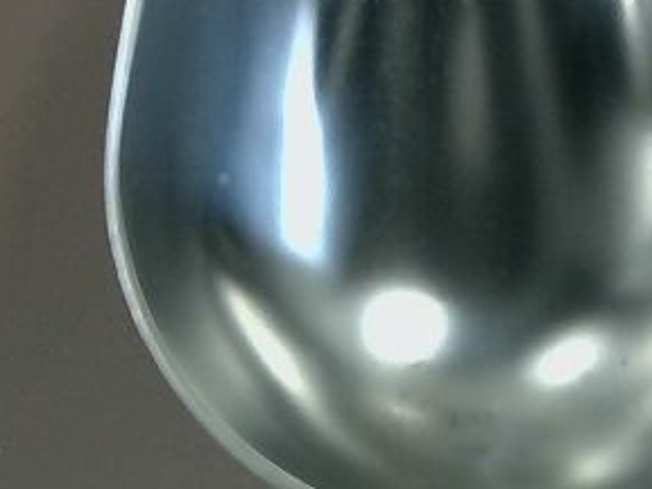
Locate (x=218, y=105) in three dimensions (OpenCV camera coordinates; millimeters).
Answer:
(-14, -18, 141)

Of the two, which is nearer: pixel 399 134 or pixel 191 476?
pixel 399 134

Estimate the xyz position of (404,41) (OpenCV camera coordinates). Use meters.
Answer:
(0.011, -0.028, 0.147)

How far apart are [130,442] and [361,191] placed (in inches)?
4.53

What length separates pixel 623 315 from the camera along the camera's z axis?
5.26 inches

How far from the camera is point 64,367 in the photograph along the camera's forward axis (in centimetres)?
23.4

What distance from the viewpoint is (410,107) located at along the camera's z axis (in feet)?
0.476

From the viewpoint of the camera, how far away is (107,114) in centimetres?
23.6

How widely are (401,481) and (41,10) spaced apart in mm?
152

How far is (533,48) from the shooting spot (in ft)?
0.478

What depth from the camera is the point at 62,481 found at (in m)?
0.233

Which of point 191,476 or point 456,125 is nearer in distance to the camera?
point 456,125

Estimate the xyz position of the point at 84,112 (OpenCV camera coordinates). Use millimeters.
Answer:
(-52, -29, 236)

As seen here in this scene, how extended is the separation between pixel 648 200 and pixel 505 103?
24 millimetres

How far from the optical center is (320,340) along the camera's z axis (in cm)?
13.6

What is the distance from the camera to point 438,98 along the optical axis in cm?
14.5

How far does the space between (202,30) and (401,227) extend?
0.037m

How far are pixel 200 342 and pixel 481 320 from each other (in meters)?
0.036

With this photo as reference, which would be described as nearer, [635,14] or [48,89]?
[635,14]

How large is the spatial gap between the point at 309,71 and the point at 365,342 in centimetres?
3.8

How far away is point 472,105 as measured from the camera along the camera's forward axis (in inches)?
5.69
